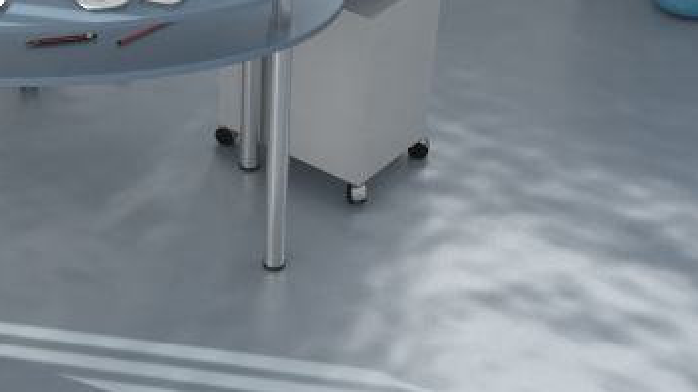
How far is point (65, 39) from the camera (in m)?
4.253
